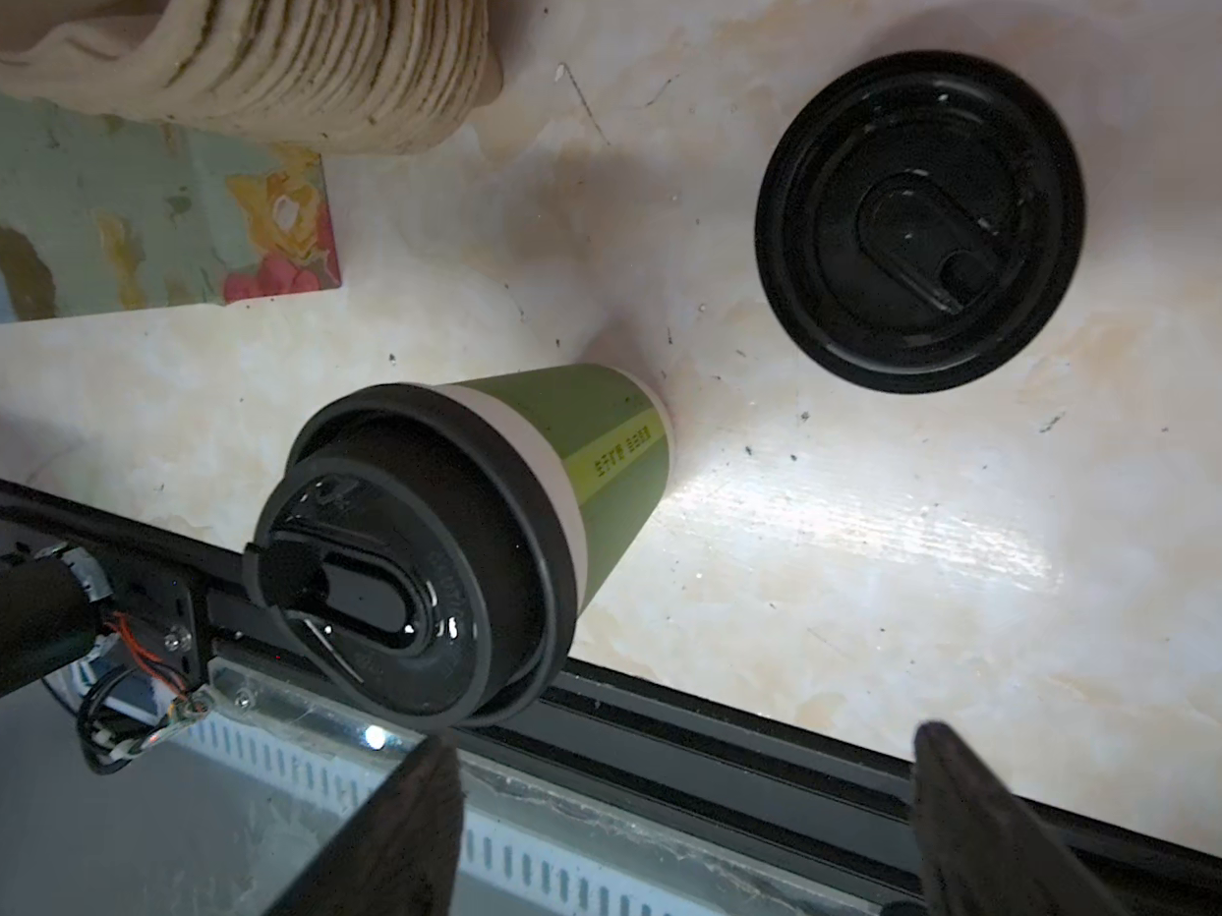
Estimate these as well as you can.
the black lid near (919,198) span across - 9.0 centimeters
